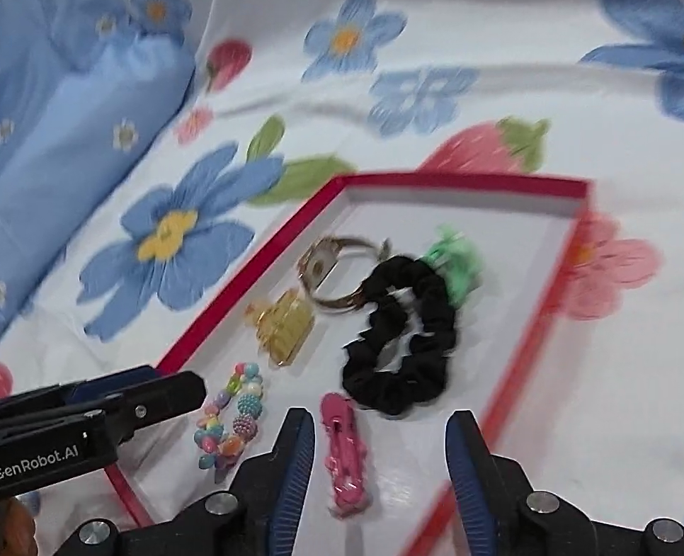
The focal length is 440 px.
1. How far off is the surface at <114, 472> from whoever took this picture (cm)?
Depth: 23.0 cm.
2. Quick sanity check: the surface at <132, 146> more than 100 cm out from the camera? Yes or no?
no
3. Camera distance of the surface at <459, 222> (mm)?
283 mm, roughly.
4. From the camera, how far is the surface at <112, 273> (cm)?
The depth is 45.8 cm.
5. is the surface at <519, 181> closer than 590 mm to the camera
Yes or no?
yes
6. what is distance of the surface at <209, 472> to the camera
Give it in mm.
Roughly 224 mm from the viewpoint.
